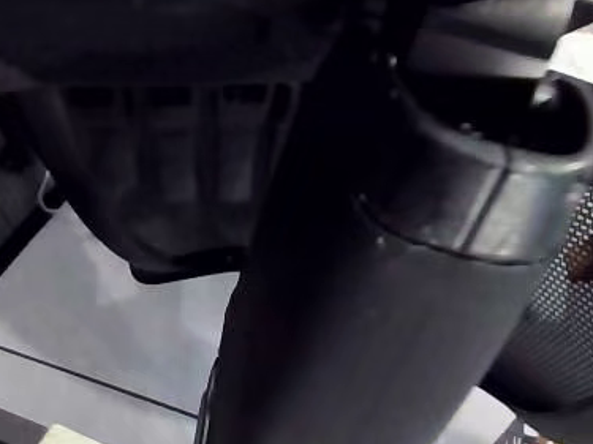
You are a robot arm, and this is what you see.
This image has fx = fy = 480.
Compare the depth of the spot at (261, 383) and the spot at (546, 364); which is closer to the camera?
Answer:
spot at (261, 383)
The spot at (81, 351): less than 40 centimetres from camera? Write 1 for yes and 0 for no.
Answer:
0
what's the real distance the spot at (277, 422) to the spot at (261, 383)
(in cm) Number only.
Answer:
0.6
